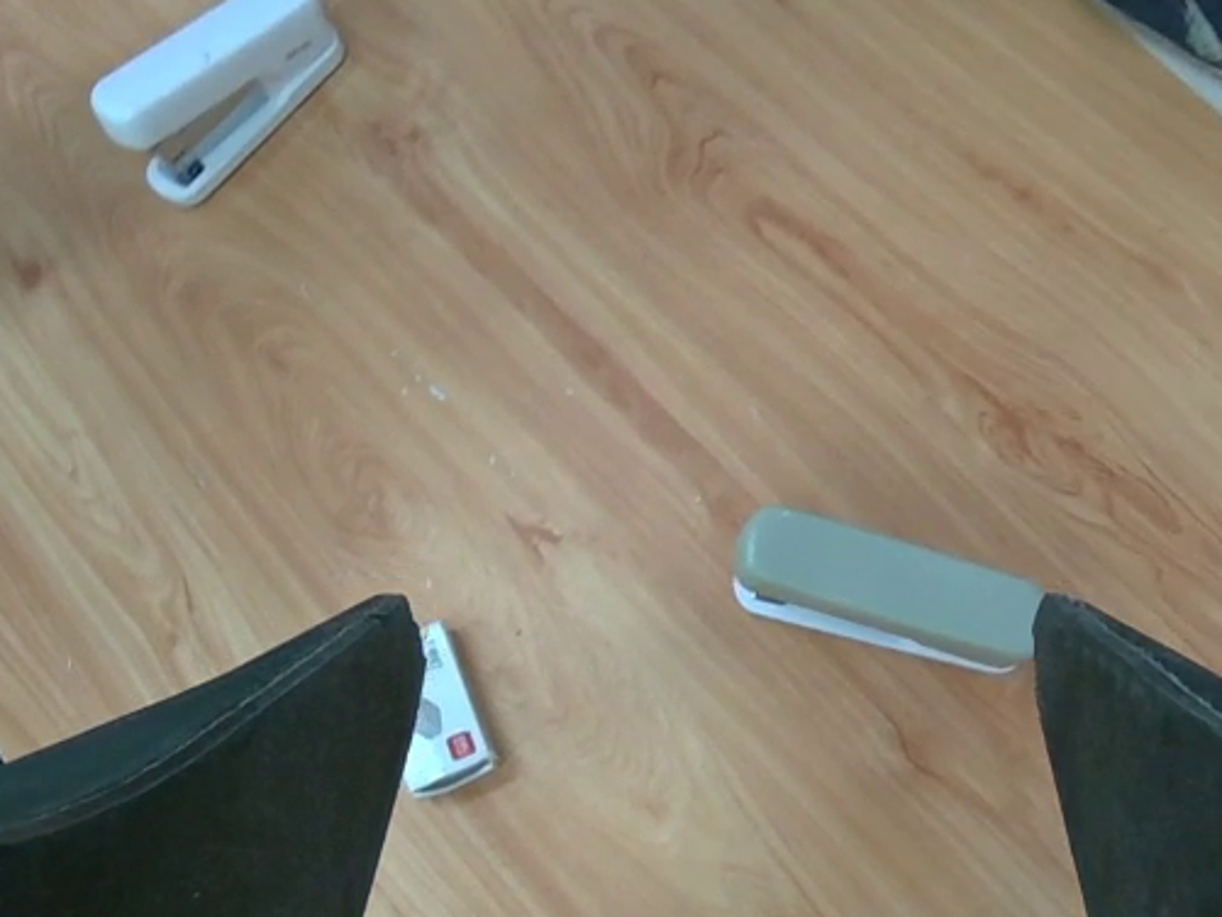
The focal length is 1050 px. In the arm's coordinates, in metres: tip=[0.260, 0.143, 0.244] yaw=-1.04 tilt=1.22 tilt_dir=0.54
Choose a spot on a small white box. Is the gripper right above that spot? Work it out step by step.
Small white box: at (447, 747)
Where the gripper would land: (745, 768)
Offset right in the image ≈ -0.102 m
Offset up in the image ≈ 0.006 m
Image right, in the arm's axes = (cos(yaw), sin(yaw)) = (cos(-1.04), sin(-1.04)) = (0.506, -0.862)
Image up, in the arm's axes = (-sin(yaw), cos(yaw)) = (0.862, 0.506)
Move = offset right × image right + offset up × image up = -0.102 × (0.506, -0.862) + 0.006 × (0.862, 0.506) = (-0.046, 0.091) m
Target = tip + move = (0.260, 0.143) + (-0.046, 0.091) = (0.214, 0.234) m
Distance to move = √((-0.046)² + 0.091²) = 0.102 m
Lined up (within 0.02 m)? 0.102 ≥ 0.02, so no
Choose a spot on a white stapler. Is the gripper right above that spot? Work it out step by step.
White stapler: at (203, 93)
Where the gripper would land: (745, 768)
Offset right in the image ≈ -0.217 m
Offset up in the image ≈ 0.265 m
Image right, in the arm's axes = (cos(yaw), sin(yaw)) = (cos(-1.04), sin(-1.04)) = (0.506, -0.862)
Image up, in the arm's axes = (-sin(yaw), cos(yaw)) = (0.862, 0.506)
Move = offset right × image right + offset up × image up = -0.217 × (0.506, -0.862) + 0.265 × (0.862, 0.506) = (0.119, 0.321) m
Target = tip + move = (0.260, 0.143) + (0.119, 0.321) = (0.379, 0.464) m
Distance to move = √(0.119² + 0.321²) = 0.342 m
Lined up (within 0.02 m)? 0.342 ≥ 0.02, so no
